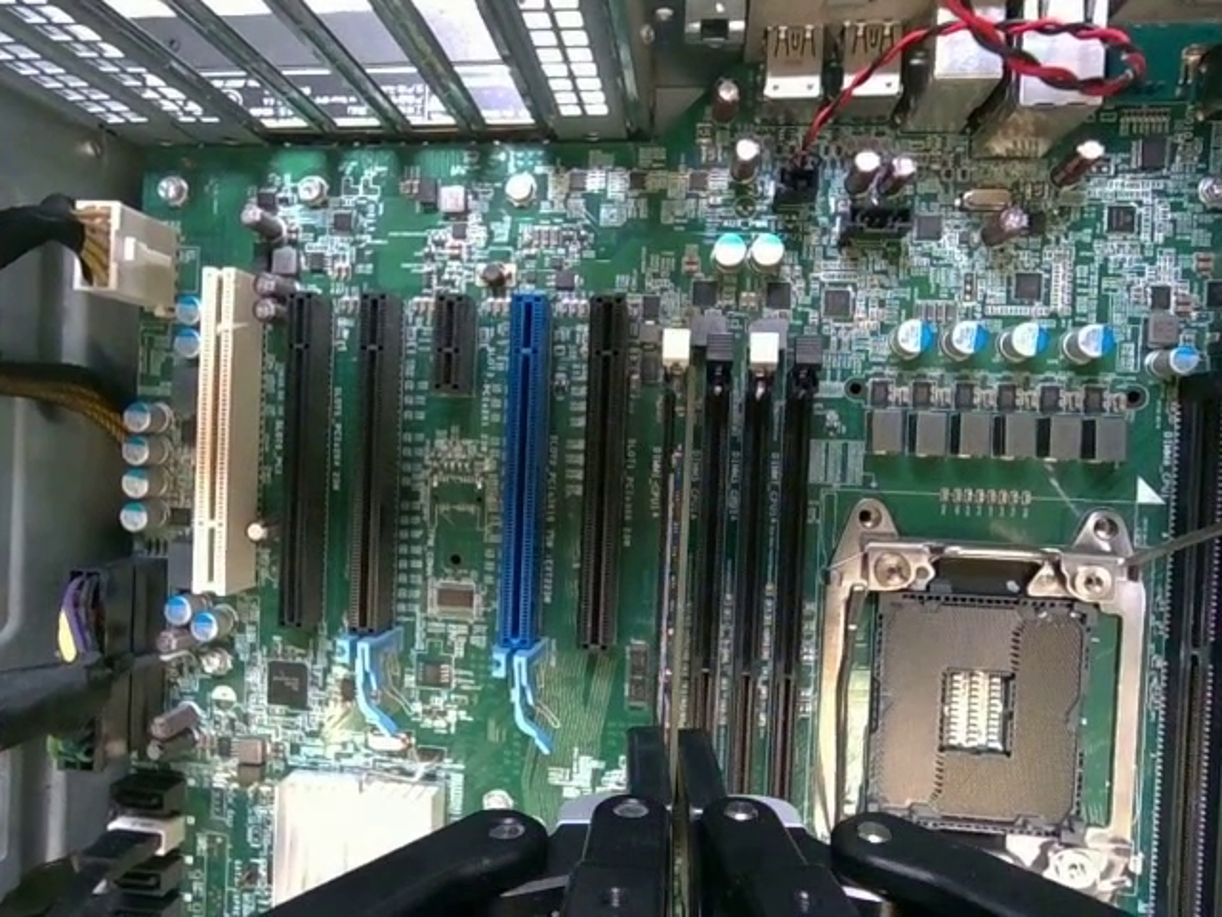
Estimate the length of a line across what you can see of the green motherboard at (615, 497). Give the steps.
Physical size ≈ 23.4 cm
Opposite edges: (267, 515), (1174, 469)
Apparent size = √((1174 − 267)² + (515 − 469)²) = 908 px
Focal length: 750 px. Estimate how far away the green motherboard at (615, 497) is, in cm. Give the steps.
Depth = focal length × physical size ÷ apparent size = 750 × 23.4 ÷ 908 = 19.3 cm
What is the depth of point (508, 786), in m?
0.203
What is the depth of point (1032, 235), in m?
0.185
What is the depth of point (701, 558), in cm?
19.3
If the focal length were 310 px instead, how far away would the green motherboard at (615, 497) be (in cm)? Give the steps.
Depth = focal length × physical size ÷ apparent size = 310 × 23.4 ÷ 908 = 8.0 cm
